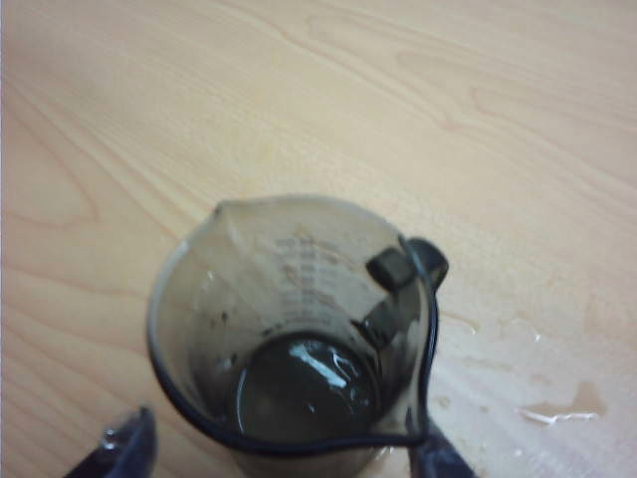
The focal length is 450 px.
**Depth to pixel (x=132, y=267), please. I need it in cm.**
about 17.2 centimetres

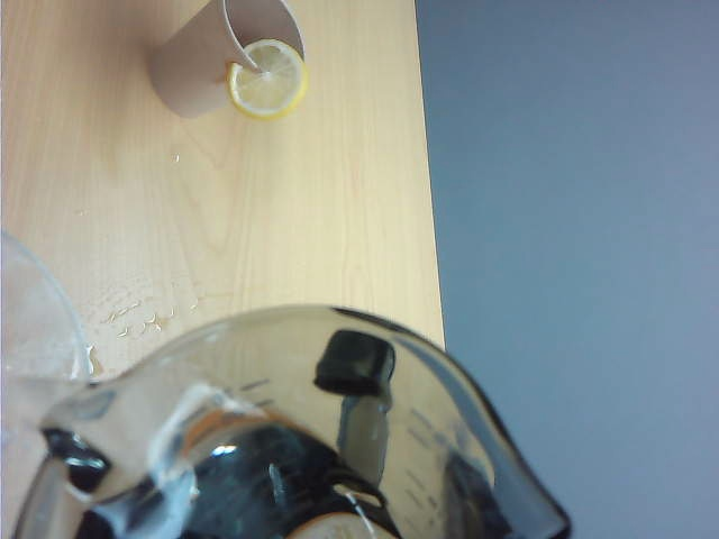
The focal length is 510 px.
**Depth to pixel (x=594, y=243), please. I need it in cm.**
about 59.6 centimetres

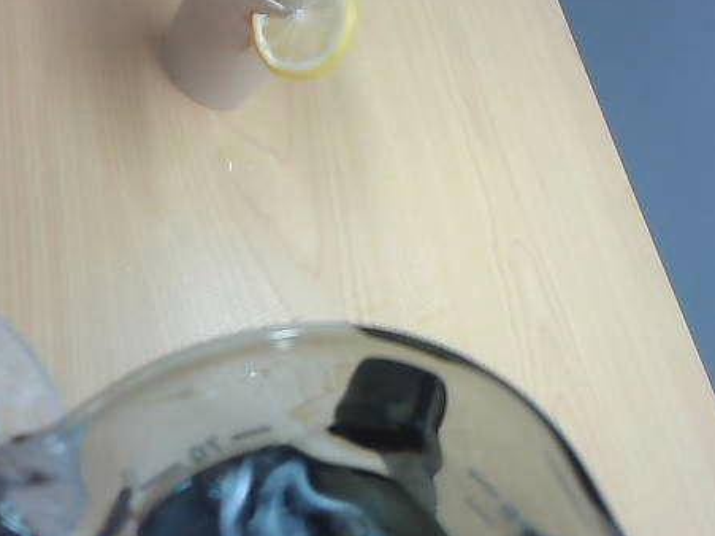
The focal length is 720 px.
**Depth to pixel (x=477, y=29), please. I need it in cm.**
about 61.8 centimetres

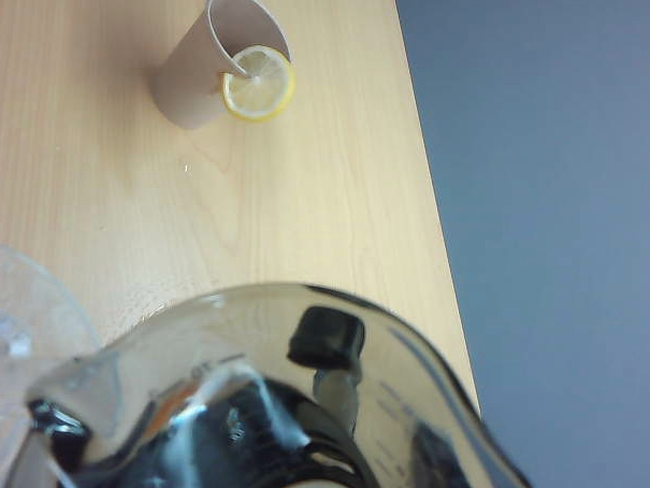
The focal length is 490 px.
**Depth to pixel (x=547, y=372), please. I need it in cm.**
about 57.5 centimetres

